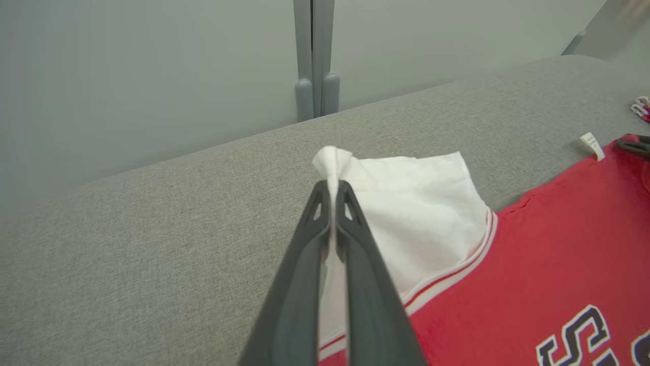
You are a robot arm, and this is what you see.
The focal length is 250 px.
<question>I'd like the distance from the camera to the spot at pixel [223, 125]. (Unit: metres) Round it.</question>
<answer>0.55 metres.</answer>
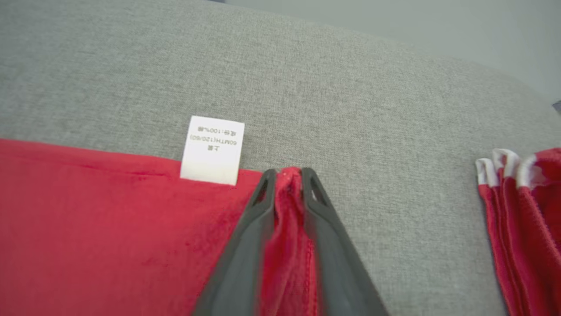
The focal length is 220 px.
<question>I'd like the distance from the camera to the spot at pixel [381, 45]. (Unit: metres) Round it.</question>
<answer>0.20 metres.</answer>
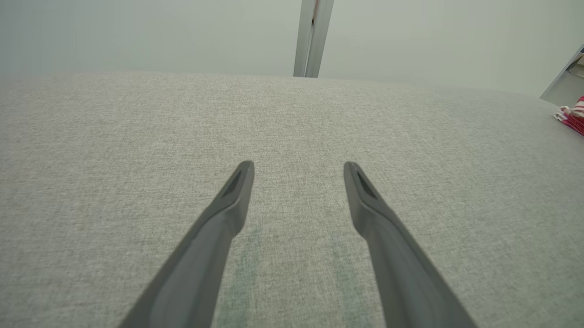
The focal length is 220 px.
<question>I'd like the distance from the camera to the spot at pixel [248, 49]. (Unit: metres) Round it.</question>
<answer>0.57 metres.</answer>
